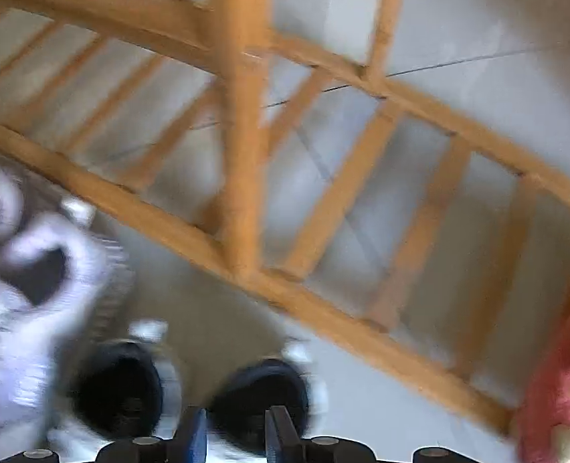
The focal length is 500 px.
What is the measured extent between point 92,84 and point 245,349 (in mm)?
263

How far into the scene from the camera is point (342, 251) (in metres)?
0.34

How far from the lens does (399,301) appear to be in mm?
324

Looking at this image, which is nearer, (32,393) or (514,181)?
(32,393)

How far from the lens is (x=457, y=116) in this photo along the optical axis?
0.40 m

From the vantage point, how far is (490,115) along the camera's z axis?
425 millimetres

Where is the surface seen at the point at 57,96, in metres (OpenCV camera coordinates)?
(-0.191, -0.121, 0.388)

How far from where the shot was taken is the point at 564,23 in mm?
524

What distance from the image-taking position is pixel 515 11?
52.1 cm

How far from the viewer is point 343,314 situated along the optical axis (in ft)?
1.02

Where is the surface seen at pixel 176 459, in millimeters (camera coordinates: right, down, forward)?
(-20, 43, 86)

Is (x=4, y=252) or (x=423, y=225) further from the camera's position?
(x=423, y=225)

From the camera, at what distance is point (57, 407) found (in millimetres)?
262

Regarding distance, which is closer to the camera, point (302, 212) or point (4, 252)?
point (4, 252)

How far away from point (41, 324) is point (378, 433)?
0.21m

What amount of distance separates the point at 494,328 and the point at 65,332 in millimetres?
278

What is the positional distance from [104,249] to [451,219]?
248mm

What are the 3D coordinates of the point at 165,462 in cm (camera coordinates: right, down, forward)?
(-2.2, 4.3, 8.5)

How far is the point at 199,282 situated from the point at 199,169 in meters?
0.09

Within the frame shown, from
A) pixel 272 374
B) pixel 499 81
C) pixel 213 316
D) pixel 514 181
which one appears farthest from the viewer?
pixel 499 81

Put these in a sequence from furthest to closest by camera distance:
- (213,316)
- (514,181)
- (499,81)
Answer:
(499,81) → (514,181) → (213,316)

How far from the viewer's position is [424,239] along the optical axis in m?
0.35

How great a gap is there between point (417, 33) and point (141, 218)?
0.34 metres
